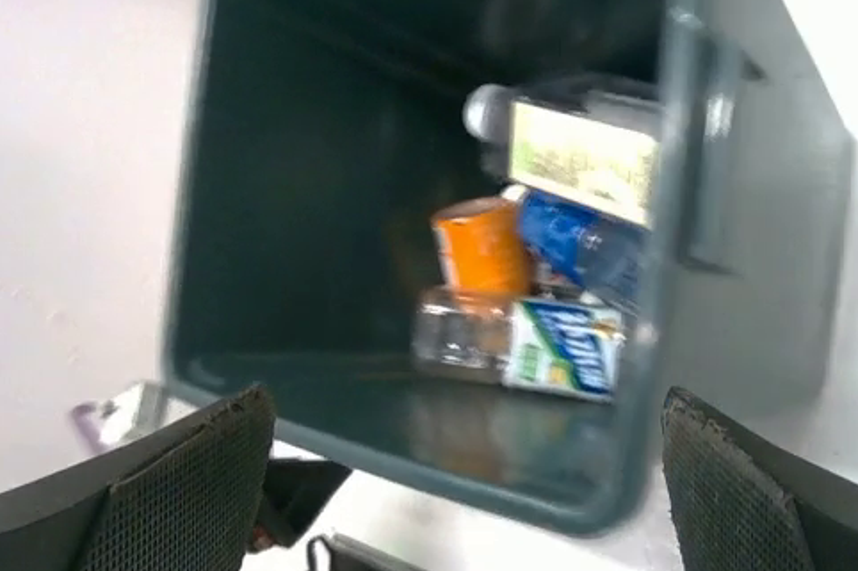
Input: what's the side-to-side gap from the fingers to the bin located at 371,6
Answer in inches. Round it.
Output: left: 3
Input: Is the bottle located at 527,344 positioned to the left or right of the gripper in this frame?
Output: right
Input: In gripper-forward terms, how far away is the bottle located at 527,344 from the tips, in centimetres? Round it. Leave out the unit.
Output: 20
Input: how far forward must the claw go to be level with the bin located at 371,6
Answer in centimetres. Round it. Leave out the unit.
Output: 35
